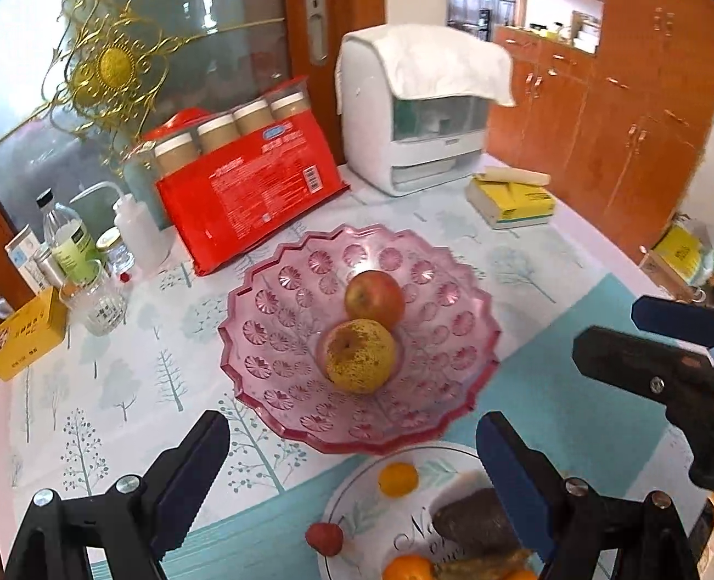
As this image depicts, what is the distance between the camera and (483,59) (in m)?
0.45

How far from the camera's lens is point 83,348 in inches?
14.90

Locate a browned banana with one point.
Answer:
[480, 571]

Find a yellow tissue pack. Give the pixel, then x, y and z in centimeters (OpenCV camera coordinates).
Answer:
(513, 202), at (25.3, -14.7, 49.7)

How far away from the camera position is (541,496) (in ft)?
0.20

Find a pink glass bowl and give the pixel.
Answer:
(296, 414)

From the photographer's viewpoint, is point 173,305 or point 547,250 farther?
point 547,250

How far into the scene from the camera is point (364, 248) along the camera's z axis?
41.8 centimetres

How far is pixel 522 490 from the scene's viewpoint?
71 mm

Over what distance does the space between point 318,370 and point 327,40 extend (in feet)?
1.87

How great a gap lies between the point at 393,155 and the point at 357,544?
0.51 m

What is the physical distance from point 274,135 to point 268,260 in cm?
20.7

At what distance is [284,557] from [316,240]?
34.9cm

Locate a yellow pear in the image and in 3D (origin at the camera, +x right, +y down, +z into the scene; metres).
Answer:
(360, 356), at (0.004, 0.060, 0.302)

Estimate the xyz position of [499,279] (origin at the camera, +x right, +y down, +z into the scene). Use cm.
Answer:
(20.2, -1.9, 44.9)

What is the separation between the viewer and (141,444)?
292 millimetres

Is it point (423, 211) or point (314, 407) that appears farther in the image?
point (423, 211)

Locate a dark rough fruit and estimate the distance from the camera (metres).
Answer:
(472, 521), 0.214 metres

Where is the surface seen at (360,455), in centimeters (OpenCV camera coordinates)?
(0.4, 15.7, 29.4)

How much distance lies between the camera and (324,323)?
397mm

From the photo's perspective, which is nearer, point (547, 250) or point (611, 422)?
point (611, 422)

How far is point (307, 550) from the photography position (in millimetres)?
231

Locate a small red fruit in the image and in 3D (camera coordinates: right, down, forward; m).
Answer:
(324,537), at (-0.026, 0.199, 0.219)
